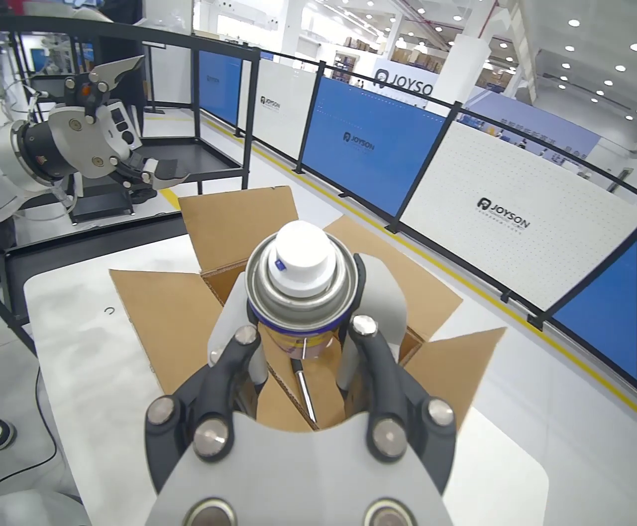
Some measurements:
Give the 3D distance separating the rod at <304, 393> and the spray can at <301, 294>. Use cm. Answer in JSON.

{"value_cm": 40.0}

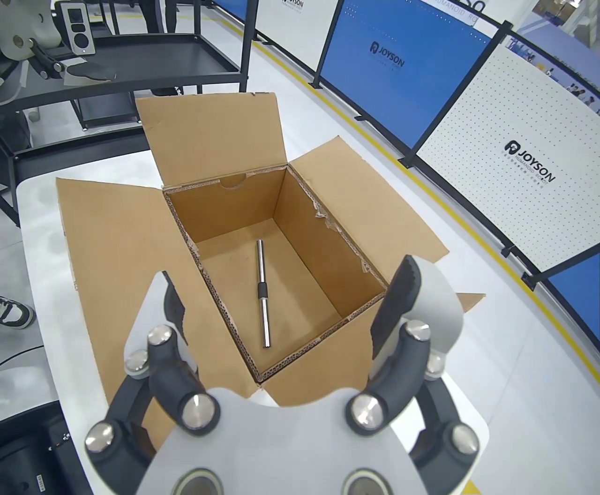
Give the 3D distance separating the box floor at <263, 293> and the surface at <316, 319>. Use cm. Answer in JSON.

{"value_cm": 11.6}

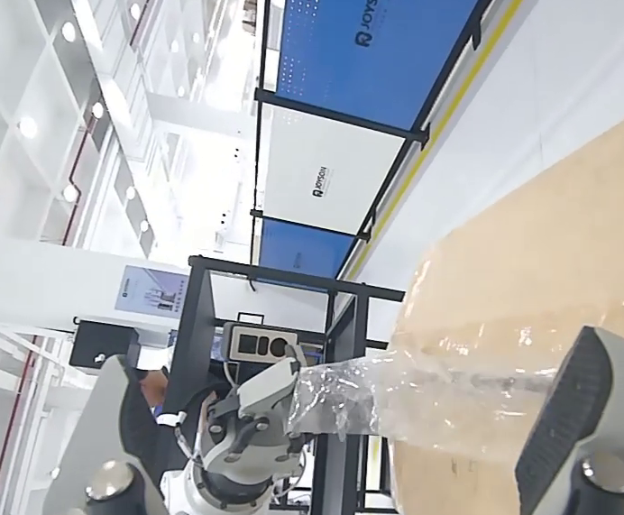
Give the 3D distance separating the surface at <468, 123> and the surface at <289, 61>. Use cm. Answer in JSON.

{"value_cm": 103.9}

